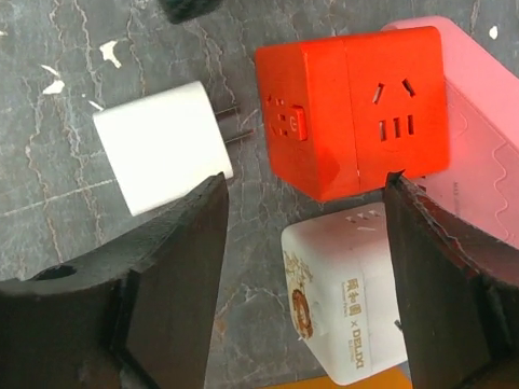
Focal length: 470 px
> If a tool must reach the red cube socket from the side not facing the white plug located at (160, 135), is that left or right, from the camera's view?
right
> Suppose a camera move to centre the white plug is too large. Which side of centre will the white plug end up on, right or left?
right
